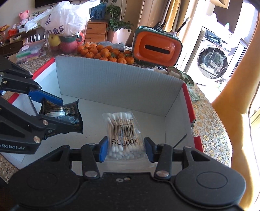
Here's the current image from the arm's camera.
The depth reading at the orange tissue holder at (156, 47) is 40.4 cm.
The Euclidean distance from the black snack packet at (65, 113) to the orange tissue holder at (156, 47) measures 40.2 cm.
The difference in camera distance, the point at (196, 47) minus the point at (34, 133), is 109.3 cm.
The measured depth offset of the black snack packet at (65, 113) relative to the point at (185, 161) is 8.0 cm.
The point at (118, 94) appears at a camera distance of 25.9 cm.
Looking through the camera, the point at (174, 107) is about 23.5 cm away.
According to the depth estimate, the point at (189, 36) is 109.0 cm from the camera.
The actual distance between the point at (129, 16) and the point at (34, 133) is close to 179.0 cm.
